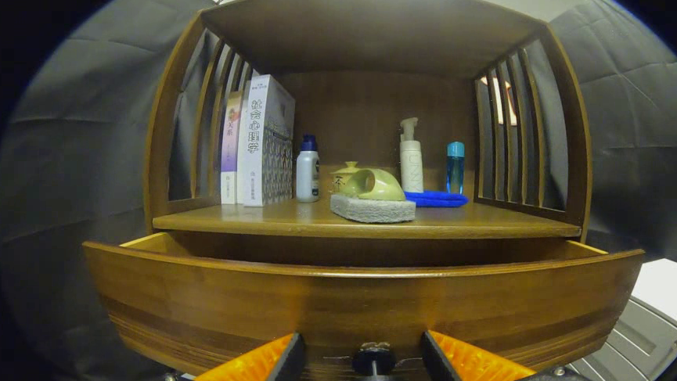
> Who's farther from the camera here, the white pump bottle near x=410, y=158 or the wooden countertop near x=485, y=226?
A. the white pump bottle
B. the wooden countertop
A
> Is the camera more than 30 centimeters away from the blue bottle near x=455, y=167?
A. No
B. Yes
B
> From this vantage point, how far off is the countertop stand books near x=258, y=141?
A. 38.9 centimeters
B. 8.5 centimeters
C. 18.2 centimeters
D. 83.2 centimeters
A
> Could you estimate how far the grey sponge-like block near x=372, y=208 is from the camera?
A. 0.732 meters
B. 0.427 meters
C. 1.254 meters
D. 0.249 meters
D
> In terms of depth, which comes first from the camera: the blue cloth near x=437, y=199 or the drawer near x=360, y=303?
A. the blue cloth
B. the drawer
B
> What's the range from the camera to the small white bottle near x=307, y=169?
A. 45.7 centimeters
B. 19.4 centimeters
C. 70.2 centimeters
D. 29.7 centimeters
A
